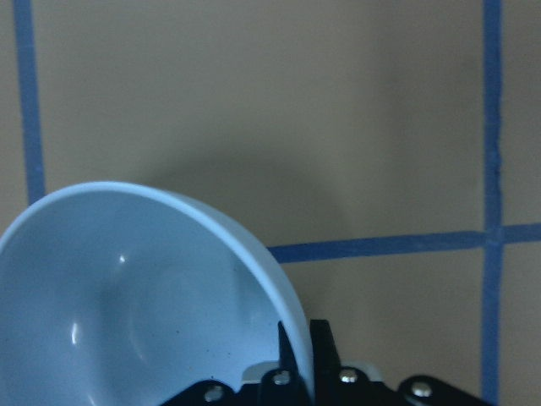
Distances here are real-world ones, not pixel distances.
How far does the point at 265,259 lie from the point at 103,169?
10.4cm

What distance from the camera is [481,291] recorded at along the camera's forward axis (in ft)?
0.691

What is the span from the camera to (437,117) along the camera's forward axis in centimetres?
20.5

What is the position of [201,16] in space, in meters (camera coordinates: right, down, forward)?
(-0.037, -0.097, 0.202)

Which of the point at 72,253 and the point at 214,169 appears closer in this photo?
the point at 72,253

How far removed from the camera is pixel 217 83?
8.04 inches

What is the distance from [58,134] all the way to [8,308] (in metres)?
0.097

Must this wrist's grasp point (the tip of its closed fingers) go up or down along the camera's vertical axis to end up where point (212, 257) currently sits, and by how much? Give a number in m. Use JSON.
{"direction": "up", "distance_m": 0.033}

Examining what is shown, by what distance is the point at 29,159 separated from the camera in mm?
207

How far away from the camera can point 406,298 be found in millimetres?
211

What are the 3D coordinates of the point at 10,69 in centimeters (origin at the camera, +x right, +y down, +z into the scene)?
(-13.7, -7.0, 20.4)

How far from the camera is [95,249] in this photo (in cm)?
16.6

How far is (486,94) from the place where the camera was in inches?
8.06

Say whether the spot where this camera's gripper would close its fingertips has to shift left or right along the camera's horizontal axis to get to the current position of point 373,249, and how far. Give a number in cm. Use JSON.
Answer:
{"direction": "right", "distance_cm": 4.1}

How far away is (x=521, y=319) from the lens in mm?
211

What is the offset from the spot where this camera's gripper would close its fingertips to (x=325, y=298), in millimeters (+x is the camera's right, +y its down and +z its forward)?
(16, -7, 51)

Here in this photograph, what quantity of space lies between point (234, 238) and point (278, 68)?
95mm

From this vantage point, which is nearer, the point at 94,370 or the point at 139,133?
the point at 94,370

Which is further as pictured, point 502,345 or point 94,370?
point 502,345

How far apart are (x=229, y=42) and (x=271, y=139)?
0.179 feet

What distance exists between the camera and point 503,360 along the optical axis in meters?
0.213

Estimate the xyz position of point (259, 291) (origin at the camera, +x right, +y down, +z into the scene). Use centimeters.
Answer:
(-0.6, 4.0, 18.2)

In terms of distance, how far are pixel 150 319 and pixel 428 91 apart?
180 millimetres

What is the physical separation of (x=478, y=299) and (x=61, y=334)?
0.205 m

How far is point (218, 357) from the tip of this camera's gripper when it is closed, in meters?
0.049
